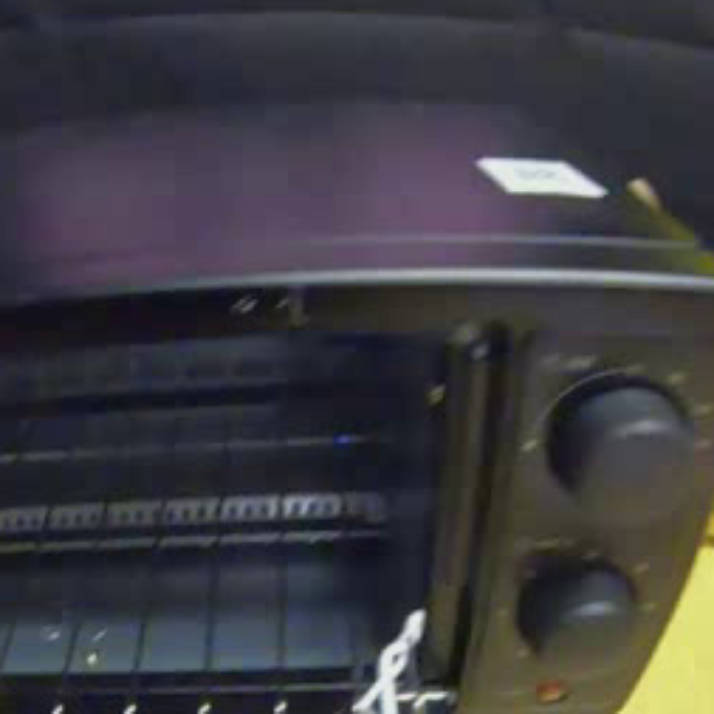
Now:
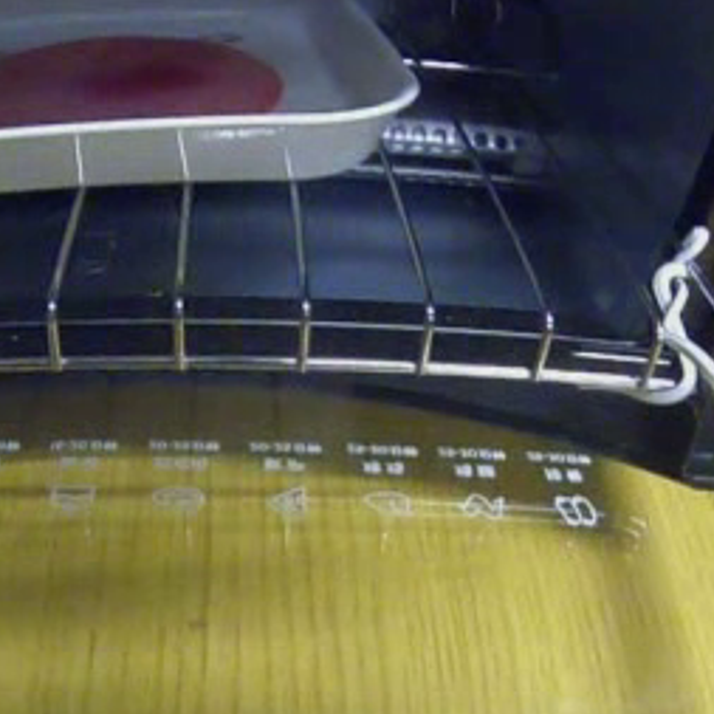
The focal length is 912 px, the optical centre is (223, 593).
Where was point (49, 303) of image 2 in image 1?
[3, 686]
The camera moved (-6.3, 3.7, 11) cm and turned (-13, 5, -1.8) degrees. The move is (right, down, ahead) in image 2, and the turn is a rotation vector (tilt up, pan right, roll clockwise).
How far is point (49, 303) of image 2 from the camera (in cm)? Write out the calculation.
Match in image 1: (3, 686)
Lens distortion: too large to triangulate
Estimated depth ~ 18.3 cm
